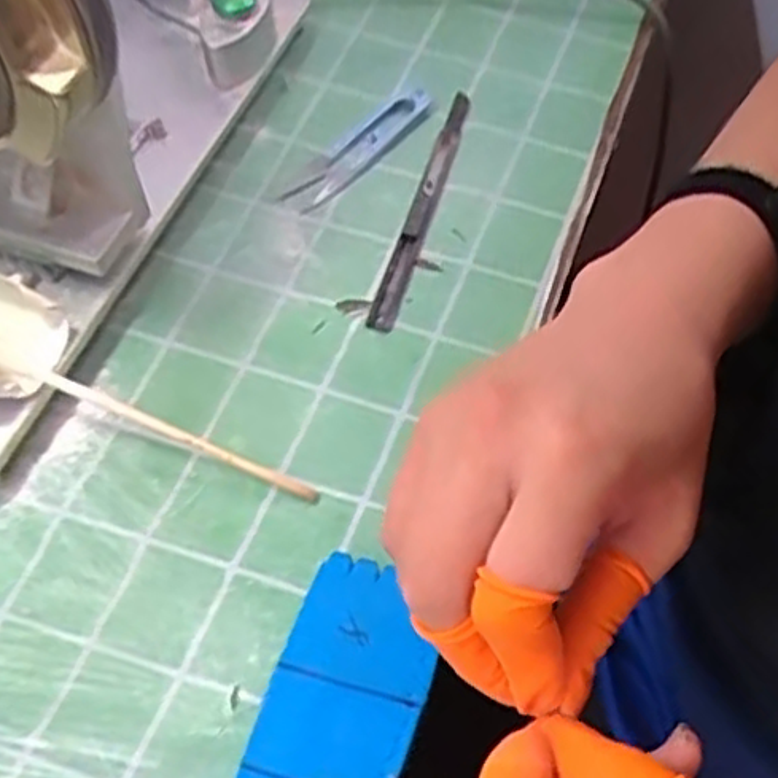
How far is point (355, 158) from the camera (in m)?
0.501
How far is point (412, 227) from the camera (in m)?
0.490
